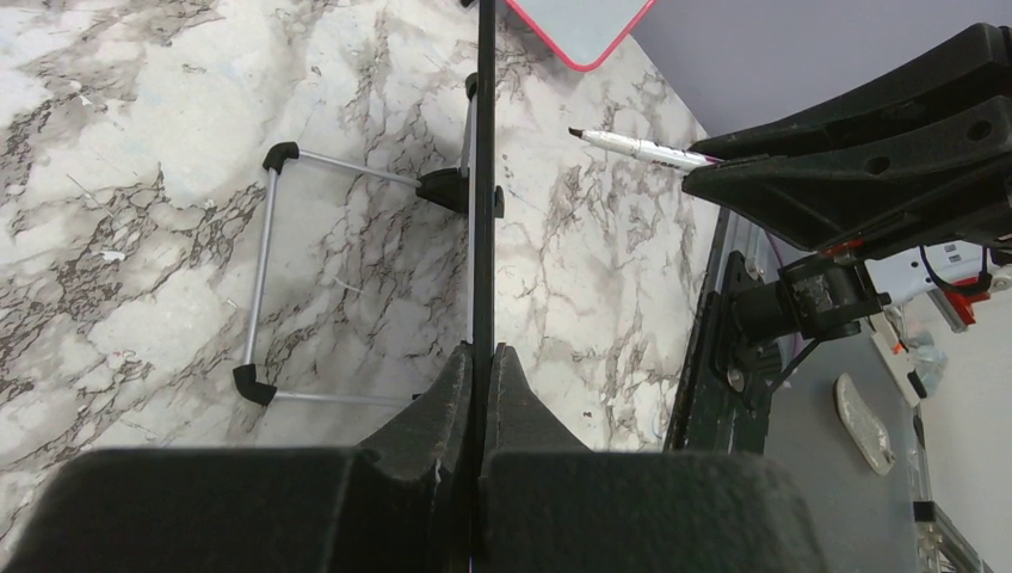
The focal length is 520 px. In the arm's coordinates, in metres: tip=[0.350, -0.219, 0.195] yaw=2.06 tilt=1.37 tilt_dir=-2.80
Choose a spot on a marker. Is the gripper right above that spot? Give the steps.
Marker: at (641, 149)
Where the gripper would land: (303, 444)
Error right in the image ≈ 0.087 m
Error up in the image ≈ 0.123 m
Image right, in the arm's axes = (cos(yaw), sin(yaw)) = (cos(2.06), sin(2.06)) = (-0.470, 0.883)
Image up, in the arm's axes = (-sin(yaw), cos(yaw)) = (-0.883, -0.470)
Move = error right · image right + error up · image up = 0.087 · (-0.470, 0.883) + 0.123 · (-0.883, -0.470) = (-0.149, 0.019) m
Target = tip + move = (0.350, -0.219) + (-0.149, 0.019) = (0.201, -0.200) m
Distance to move = √((-0.149)² + 0.019²) = 0.150 m
Lined up (within 0.02 m)? 0.150 ≥ 0.02, so no
